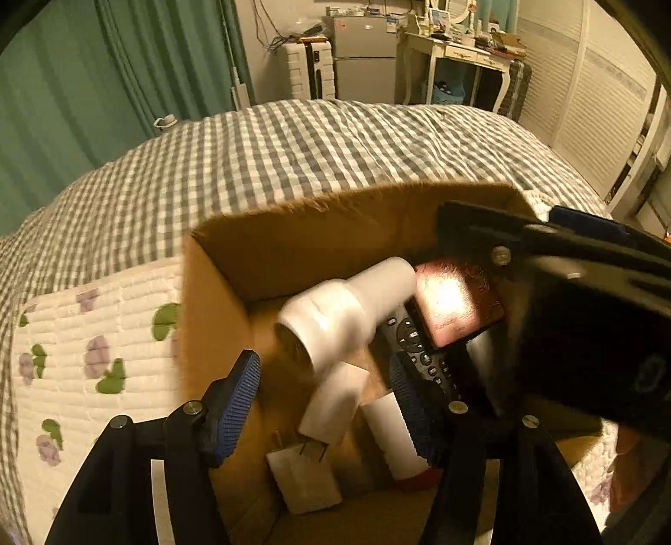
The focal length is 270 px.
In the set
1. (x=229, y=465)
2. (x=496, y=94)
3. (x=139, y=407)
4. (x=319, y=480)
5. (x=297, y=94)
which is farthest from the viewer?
(x=496, y=94)

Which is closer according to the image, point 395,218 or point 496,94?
point 395,218

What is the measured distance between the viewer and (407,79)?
5.311 ft

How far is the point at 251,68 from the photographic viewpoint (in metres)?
1.433

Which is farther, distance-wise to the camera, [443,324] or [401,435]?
[443,324]

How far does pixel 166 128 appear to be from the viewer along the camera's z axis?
1.062 metres

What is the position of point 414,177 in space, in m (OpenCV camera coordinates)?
(0.091, -0.110, 0.284)

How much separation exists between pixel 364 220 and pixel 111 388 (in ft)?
0.860

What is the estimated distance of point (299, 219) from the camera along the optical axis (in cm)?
14.2

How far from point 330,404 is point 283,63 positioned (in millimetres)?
1758

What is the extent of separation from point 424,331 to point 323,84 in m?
1.657

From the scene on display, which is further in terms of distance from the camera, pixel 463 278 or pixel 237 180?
pixel 237 180

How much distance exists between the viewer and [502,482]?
45 millimetres

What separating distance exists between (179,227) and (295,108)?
0.242 metres

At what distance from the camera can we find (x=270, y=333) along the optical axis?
0.203 metres

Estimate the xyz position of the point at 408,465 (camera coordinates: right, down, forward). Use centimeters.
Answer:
(5.0, 12.5, 13.6)

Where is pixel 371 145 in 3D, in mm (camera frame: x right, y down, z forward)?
(47, -162, 309)

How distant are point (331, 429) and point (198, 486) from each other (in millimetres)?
110

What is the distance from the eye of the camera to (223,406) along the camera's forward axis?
69 millimetres

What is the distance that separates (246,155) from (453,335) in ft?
0.926

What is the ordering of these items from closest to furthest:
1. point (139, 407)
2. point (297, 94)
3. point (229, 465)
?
point (229, 465) < point (139, 407) < point (297, 94)

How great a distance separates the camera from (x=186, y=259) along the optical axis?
0.116m

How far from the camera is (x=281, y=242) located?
0.154m
